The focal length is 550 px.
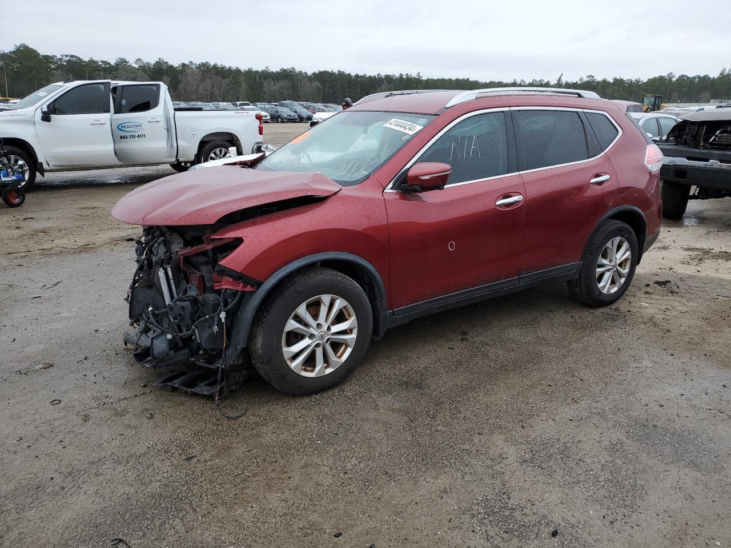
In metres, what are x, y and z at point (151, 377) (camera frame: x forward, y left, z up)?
(3.60, 1.40, -0.68)

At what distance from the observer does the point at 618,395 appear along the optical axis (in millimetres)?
3449

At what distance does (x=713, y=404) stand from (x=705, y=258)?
3.76 meters

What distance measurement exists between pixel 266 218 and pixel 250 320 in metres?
0.58

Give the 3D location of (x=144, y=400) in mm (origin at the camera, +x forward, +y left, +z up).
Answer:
(3312, 1331, -763)

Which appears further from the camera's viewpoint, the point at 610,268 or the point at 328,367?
the point at 610,268

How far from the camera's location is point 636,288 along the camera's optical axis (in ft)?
17.7

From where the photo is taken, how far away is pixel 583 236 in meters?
4.43

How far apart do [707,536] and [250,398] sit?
7.89 ft

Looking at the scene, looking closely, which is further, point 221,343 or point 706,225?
point 706,225

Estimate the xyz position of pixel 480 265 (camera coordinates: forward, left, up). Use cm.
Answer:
(390, -82, 6)

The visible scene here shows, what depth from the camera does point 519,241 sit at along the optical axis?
4039mm

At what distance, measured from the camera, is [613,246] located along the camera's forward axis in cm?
466

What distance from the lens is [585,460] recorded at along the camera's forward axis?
2.80 meters

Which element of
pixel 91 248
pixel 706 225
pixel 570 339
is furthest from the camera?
pixel 706 225

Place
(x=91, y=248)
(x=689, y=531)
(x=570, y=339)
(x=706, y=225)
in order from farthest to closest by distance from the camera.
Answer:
(x=706, y=225) → (x=91, y=248) → (x=570, y=339) → (x=689, y=531)

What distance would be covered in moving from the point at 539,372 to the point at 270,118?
47371mm

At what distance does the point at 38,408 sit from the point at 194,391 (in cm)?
92

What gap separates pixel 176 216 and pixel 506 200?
7.29 feet

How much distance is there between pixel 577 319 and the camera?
15.2 feet

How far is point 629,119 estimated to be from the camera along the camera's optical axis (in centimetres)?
484

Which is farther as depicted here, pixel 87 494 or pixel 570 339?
pixel 570 339

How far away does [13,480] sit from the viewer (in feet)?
8.57
